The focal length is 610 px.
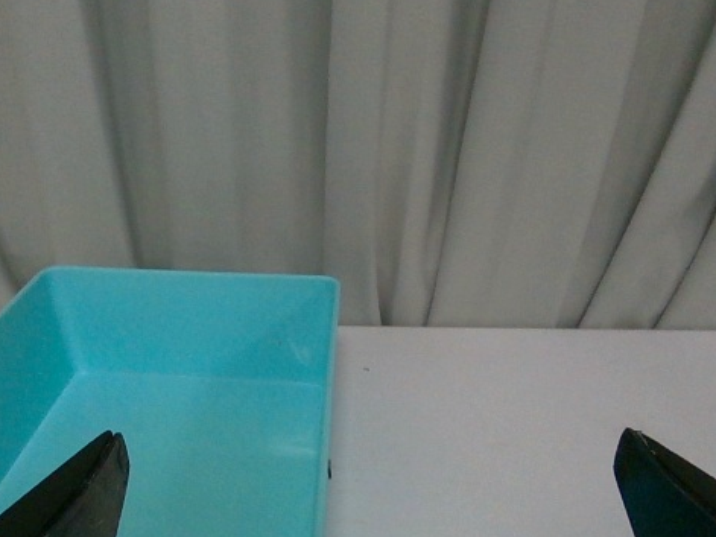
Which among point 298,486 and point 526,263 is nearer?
point 298,486

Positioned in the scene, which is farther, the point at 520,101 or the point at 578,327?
the point at 578,327

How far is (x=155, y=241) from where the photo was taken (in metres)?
0.552

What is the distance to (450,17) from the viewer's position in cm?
47.3

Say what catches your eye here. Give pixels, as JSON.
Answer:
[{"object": "teal bin", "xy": [323, 393]}]

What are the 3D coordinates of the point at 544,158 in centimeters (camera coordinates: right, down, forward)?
(15.3, -9.0, 52.1)

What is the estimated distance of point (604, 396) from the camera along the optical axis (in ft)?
1.751

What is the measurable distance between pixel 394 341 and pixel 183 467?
243mm

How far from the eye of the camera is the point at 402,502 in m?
0.416

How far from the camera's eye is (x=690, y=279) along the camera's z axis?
0.608 meters

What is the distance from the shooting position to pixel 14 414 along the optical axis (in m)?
0.417

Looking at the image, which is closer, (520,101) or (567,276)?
(520,101)

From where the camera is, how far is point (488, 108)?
0.495m

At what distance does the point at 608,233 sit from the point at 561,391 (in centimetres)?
15.6

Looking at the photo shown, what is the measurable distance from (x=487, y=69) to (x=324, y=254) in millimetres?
204

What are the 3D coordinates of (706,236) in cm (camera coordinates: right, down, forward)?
(32.1, -2.9, 59.0)

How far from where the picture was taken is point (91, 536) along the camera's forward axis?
8.1cm

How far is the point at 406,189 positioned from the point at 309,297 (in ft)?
0.432
